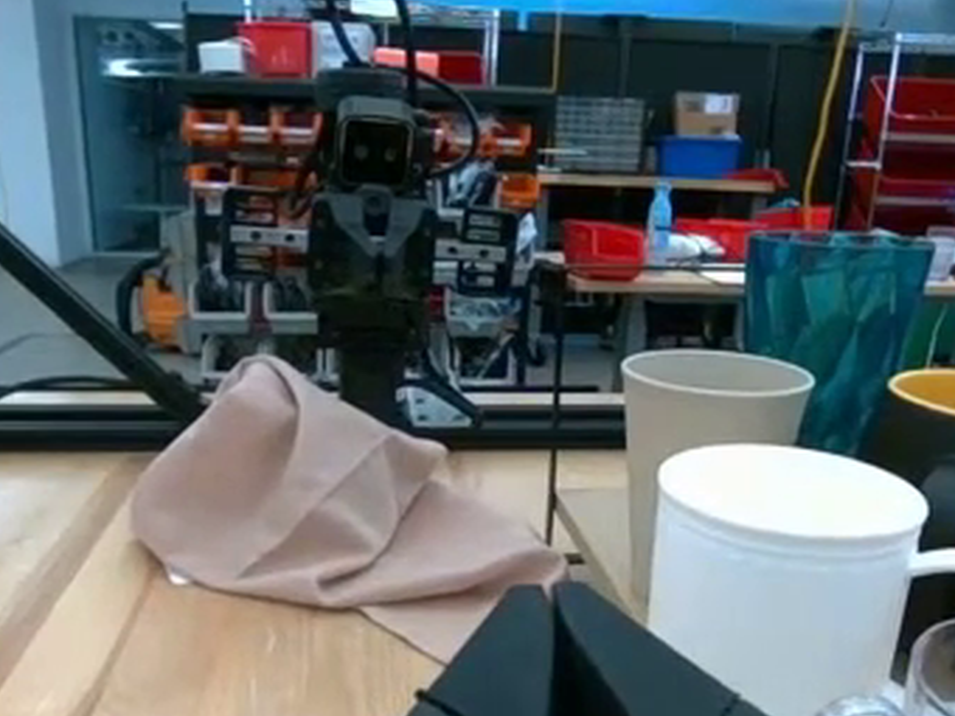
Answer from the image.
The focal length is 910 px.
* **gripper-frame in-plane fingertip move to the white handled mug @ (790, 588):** 9 centimeters to the right / 7 centimeters down
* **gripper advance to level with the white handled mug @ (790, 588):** 14 centimeters
